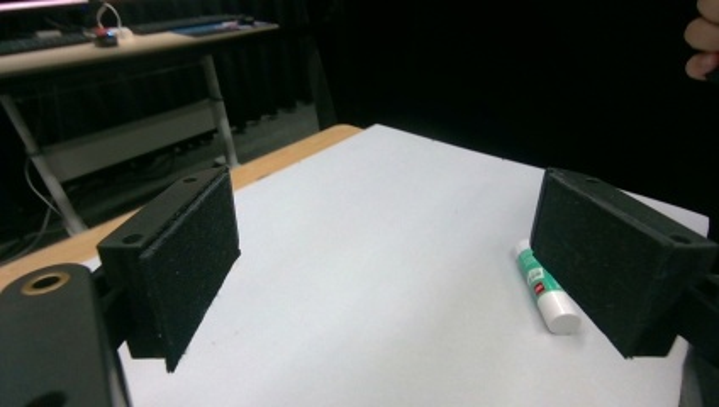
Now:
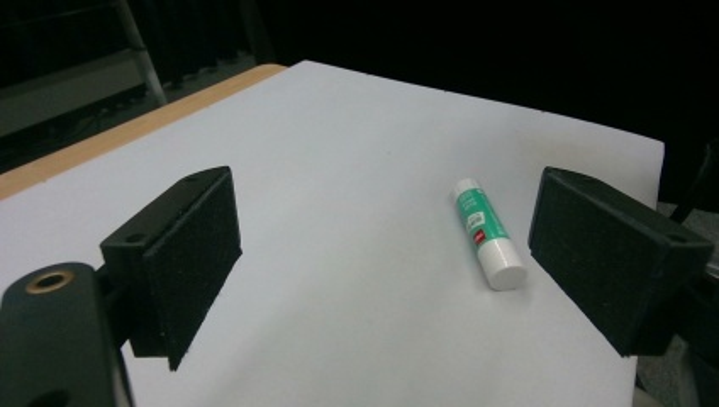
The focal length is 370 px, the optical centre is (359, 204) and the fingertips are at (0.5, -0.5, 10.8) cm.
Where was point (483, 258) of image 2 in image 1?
[542, 306]
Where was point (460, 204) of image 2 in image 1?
[521, 260]
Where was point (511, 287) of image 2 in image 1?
[567, 332]
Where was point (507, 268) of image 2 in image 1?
[563, 315]
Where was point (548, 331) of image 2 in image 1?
[599, 370]
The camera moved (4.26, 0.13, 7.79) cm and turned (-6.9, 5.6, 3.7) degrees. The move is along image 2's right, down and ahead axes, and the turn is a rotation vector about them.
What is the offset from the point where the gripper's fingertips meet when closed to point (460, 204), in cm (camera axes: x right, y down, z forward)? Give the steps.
Same point in image 1: (521, 260)
Lens distortion: small, but there's too little parallax to triangulate reliably
Estimated depth ≈ 29.3 cm
Right of the camera = (x − centre x) × depth ÷ focal length = (460 − 359) × 29.3 ÷ 370 = 8.0 cm
Down from the camera = (y − centre y) × depth ÷ focal length = (204 − 204) × 29.3 ÷ 370 = 0.0 cm
From the fingertips = (right, down, depth) − fingertips = (8.0, 0.0, 29.3) − (0.5, -0.5, 10.8) = (7.5, 0.5, 18.5) cm
Between the fingers? no
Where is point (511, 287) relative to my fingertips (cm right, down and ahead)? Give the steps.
Same point in image 1: (567, 332)
Lens distortion: small
With the camera's turn undone = (567, 332) rotated by (6.9, -5.6, -3.7) degrees = (522, 268)
Disparity in y = 268 − 287 = -19 px
Pixels from centre = 268 − 204 = 64 px
Depth = (focal length × move down − pixels from centre × move ahead) ÷ disparity = (370 × 0.13 − 64 × 7.79) ÷ (-19) = (48.1 − 498.56) ÷ (-19) = -450.46 ÷ (-19) = 23.7 cm
Right of the camera = (x − centre x) × depth ÷ focal length = (511 − 359) × 23.7 ÷ 370 = 9.7 cm
Down from the camera = (y − centre y) × depth ÷ focal length = (287 − 204) × 23.7 ÷ 370 = 5.3 cm
From the fingertips = (right, down, depth) − fingertips = (9.7, 5.3, 23.7) − (0.5, -0.5, 10.8) = (9.2, 5.8, 12.9) cm
Between the fingers? no
